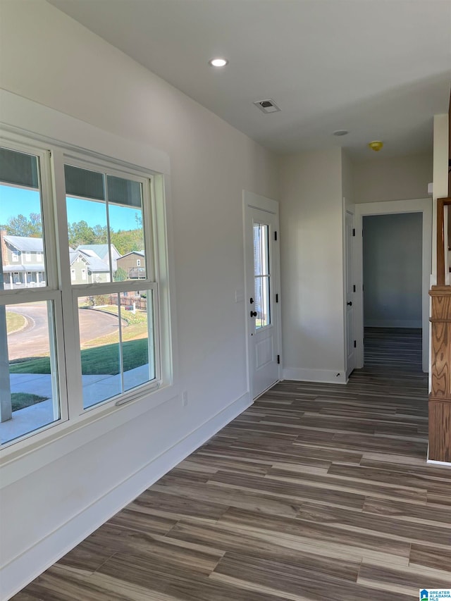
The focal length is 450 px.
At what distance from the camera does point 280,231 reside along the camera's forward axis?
17.9ft

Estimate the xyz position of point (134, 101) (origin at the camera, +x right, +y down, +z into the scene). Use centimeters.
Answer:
(-58, -127, 284)

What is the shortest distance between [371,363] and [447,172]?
10.0 feet

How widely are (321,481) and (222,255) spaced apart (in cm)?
201

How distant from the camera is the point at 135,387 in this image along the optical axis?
2928 millimetres

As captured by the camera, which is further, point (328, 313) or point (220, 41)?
point (328, 313)

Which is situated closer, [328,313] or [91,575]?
[91,575]

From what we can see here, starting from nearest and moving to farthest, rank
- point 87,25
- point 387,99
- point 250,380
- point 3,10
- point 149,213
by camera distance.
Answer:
point 3,10 → point 87,25 → point 149,213 → point 387,99 → point 250,380

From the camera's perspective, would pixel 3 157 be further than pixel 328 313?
No

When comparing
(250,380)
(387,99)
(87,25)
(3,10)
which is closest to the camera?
(3,10)

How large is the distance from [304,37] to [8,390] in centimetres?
252

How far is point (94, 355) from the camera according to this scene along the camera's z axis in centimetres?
257

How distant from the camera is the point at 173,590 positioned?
1.99 metres

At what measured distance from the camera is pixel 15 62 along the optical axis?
2027 millimetres

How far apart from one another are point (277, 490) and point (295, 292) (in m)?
3.00

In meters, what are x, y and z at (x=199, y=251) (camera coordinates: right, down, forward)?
(-0.21, -0.40, 3.60)

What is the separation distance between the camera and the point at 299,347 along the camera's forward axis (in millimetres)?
5504

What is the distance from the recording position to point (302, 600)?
189cm

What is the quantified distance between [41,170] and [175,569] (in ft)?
6.72

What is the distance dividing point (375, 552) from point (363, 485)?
685 mm

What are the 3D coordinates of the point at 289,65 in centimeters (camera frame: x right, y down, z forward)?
(43, -157, 299)

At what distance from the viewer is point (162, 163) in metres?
3.07

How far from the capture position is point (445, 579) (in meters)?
1.98
